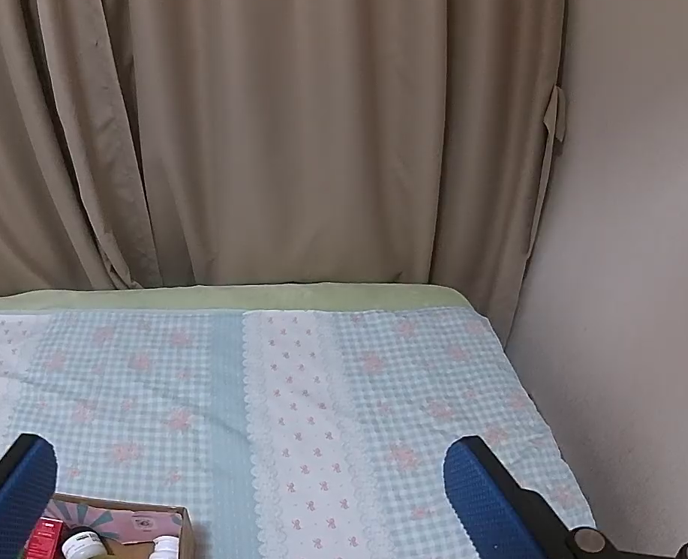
Depth reading at point (7, 250)?
roughly 0.824m

Depth reading at point (129, 6)?
roughly 0.662m

Please determine how far apart point (525, 546) and point (133, 465) are.
roughly 0.649m

How far is point (52, 2) from where the picture was taken?
roughly 0.580m

Tell me the distance from the viewpoint to point (525, 546).
roughly 0.073m

How do point (147, 91) and point (397, 493) compare, which is closer to the camera?
point (397, 493)

So how far is point (52, 2) from point (7, 250)?
roughly 0.560m

Range to point (133, 465)?
roughly 0.581m

